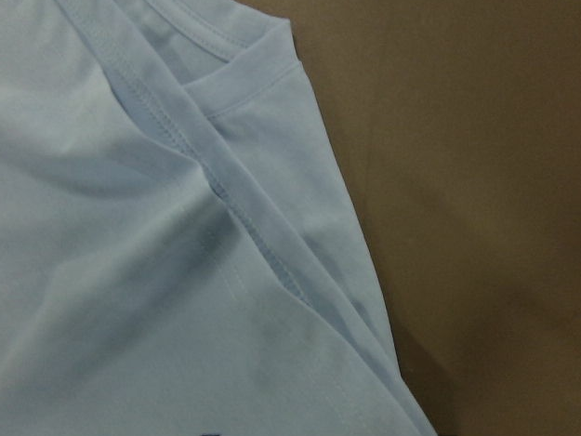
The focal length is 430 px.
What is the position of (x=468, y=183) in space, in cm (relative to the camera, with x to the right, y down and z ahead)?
(6.8, -1.3, 16.6)

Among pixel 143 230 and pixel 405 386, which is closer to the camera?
pixel 405 386

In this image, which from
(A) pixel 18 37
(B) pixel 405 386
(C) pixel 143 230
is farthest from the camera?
(A) pixel 18 37

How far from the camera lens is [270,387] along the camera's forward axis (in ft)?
0.55

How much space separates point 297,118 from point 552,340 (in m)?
0.13

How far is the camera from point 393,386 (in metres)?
0.16

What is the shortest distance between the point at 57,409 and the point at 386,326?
0.14 m

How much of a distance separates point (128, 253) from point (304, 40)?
0.12 metres

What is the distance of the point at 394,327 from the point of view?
0.17 m

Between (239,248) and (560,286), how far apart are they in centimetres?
12.1

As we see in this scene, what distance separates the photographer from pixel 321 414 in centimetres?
16.2

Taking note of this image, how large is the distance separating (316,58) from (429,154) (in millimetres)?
61

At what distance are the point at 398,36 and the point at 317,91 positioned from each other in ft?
0.13

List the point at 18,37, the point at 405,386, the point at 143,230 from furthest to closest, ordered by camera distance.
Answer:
the point at 18,37, the point at 143,230, the point at 405,386

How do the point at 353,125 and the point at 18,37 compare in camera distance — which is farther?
the point at 18,37

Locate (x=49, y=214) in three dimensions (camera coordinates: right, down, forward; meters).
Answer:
(-0.106, -0.002, 0.190)

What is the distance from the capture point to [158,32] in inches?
7.54

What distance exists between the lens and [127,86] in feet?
0.62

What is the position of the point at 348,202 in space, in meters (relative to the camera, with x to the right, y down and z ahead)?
(0.023, -0.006, 0.170)

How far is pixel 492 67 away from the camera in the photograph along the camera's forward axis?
0.550ft

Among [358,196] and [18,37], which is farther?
[18,37]

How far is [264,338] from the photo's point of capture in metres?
0.17

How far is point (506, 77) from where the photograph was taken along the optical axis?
0.546 feet
